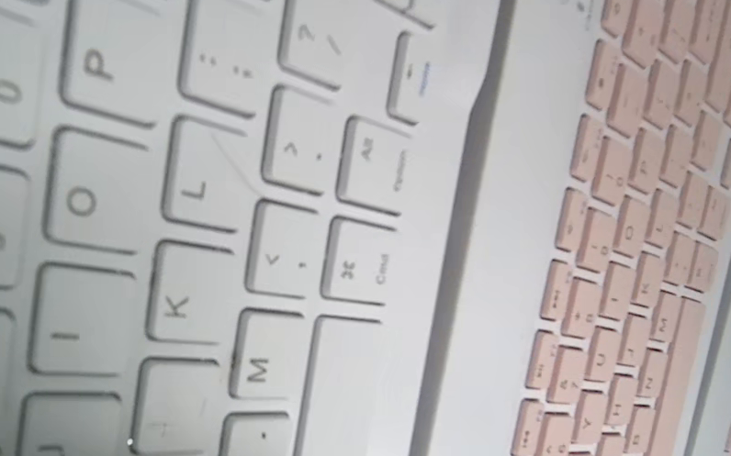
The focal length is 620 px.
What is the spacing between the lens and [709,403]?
22.8 centimetres

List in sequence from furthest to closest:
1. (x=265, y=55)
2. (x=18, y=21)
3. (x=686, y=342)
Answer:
(x=686, y=342), (x=265, y=55), (x=18, y=21)

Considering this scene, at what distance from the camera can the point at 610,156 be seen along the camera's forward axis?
163mm

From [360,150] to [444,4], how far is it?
3.0cm

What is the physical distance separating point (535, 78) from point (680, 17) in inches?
2.32

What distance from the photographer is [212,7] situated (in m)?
0.087

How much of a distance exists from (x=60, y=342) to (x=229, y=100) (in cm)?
4.0

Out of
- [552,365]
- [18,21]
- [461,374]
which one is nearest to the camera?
[18,21]

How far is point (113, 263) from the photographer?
0.078m

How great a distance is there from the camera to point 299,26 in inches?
3.85

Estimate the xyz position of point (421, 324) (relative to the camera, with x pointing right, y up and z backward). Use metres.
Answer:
(0.010, -0.018, -0.123)

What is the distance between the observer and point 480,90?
132 mm

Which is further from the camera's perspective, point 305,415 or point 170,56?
point 305,415

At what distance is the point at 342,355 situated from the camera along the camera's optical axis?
4.28 inches

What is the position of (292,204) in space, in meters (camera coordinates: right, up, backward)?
(-0.012, 0.003, -0.099)

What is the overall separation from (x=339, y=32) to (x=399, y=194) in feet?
0.092

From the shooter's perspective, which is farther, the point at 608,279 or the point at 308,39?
the point at 608,279

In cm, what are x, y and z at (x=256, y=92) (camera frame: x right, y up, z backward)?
(-1.7, 1.8, -9.3)

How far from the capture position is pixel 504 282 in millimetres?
140

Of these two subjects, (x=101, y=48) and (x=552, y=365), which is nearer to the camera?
(x=101, y=48)

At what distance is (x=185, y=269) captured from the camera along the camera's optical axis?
8.6 centimetres

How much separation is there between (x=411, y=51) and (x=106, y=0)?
5.5 cm

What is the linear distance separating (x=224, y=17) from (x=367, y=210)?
0.127 feet
